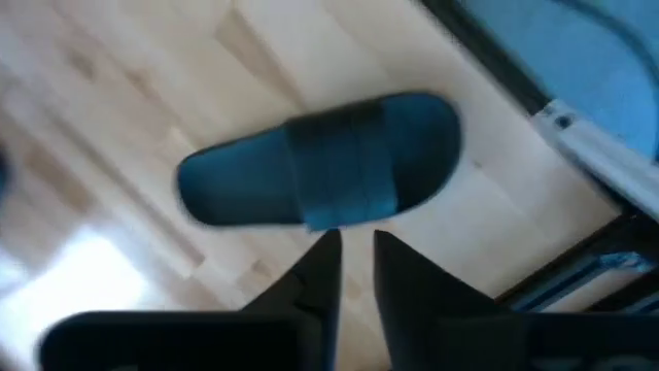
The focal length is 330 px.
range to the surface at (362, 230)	0.324 meters
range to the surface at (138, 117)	0.338 meters
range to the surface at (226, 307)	0.381 meters
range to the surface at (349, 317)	0.352 meters
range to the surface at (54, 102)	0.354 meters
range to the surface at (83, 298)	0.422 meters
